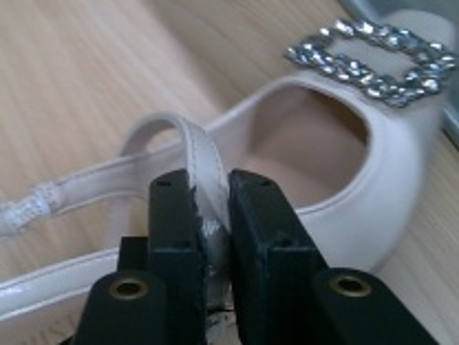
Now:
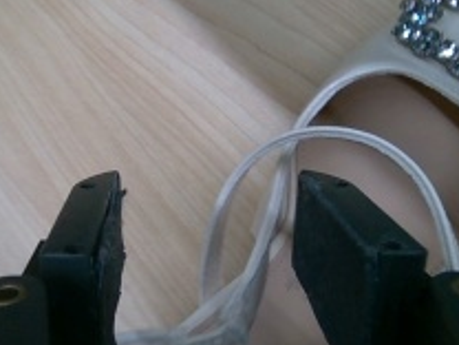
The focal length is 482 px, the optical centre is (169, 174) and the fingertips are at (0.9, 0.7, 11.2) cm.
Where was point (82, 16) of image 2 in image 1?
[79, 25]
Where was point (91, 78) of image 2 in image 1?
[78, 84]
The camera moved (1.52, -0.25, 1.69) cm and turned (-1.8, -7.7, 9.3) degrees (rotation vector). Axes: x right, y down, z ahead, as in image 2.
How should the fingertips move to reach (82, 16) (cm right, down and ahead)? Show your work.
In image 1: (79, 25)
Lens distortion: small
Corrected for the turn = (79, 25) rotated by (1.8, 7.7, -9.3) degrees = (120, 23)
Parallax in x = 120 - 82 = 38 px
Pixels from centre = 120 - 169 = -49 px
Depth = (focal length * move right - pixels from centre * move ahead) / parallax = (482 * 1.52 - (-49) * 1.69) / 38 = (732.64 - (-82.81)) / 38 = 815.45 / 38 = 21.5 cm
Right of the camera = (x - centre x) * depth / focal length = (82 - 169) * 21.5 / 482 = -3.9 cm
Down from the camera = (y - centre y) * depth / focal length = (16 - 174) * 21.5 / 482 = -7.0 cm
From the fingertips = (right, down, depth) - fingertips = (-3.9, -7.0, 21.5) - (0.9, 0.7, 11.2) = (-4.8, -7.7, 10.3) cm
If I closed now, would that point be between the fingertips? no
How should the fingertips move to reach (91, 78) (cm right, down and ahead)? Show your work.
In image 1: (78, 84)
Lens distortion: small
Corrected for the turn = (78, 84) rotated by (1.8, 7.7, -9.3) degrees = (129, 81)
Parallax in x = 129 - 91 = 38 px
Pixels from centre = 129 - 169 = -40 px
Depth = (focal length * move right - pixels from centre * move ahead) / parallax = (482 * 1.52 - (-40) * 1.69) / 38 = (732.64 - (-67.6)) / 38 = 800.24 / 38 = 21.1 cm
Right of the camera = (x - centre x) * depth / focal length = (91 - 169) * 21.1 / 482 = -3.4 cm
Down from the camera = (y - centre y) * depth / focal length = (78 - 174) * 21.1 / 482 = -4.2 cm
From the fingertips = (right, down, depth) - fingertips = (-3.4, -4.2, 21.1) - (0.9, 0.7, 11.2) = (-4.3, -4.9, 9.9) cm
If I closed now, would that point be between the fingertips? no
